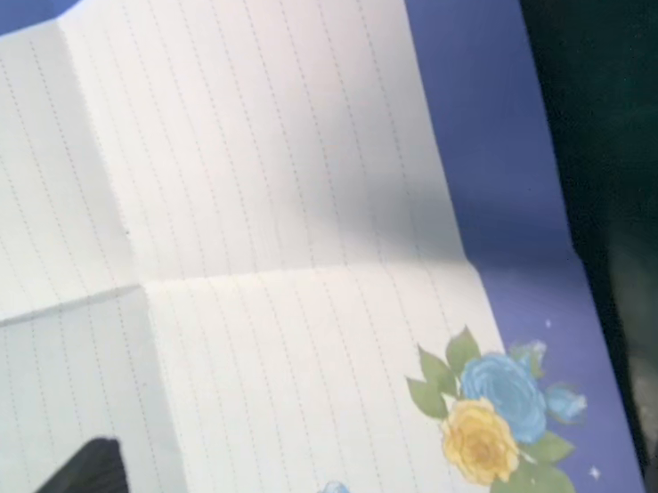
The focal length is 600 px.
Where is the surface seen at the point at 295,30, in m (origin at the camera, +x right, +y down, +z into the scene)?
(-0.007, -0.046, 0.130)

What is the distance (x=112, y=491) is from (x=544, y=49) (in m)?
0.10

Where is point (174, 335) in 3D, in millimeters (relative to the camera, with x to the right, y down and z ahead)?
(-43, 21, 180)

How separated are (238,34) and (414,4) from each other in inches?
1.78

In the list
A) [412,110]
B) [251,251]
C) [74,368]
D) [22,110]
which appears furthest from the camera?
[74,368]

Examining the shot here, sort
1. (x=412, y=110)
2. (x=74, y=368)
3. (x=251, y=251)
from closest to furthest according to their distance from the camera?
(x=412, y=110) → (x=251, y=251) → (x=74, y=368)

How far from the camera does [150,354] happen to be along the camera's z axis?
187 mm

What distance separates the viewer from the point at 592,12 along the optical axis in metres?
0.10

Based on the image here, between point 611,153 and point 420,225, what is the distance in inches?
1.63

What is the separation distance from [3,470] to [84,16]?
14.4 cm

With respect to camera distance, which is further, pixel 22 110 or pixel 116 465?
pixel 22 110

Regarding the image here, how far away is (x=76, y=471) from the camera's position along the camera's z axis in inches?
3.64

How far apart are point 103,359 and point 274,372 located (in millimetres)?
64

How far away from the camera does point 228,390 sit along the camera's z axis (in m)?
0.17

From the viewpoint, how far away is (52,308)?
0.20 m

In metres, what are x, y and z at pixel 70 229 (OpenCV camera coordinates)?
(-0.076, -0.007, 0.185)

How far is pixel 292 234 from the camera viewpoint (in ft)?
0.49

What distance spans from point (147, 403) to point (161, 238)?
0.168ft

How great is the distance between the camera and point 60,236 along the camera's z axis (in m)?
0.19

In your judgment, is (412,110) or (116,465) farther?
(412,110)

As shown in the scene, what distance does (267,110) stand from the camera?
14.1 centimetres

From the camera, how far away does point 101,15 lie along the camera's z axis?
6.21 inches

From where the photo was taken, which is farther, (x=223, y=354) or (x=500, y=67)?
(x=223, y=354)
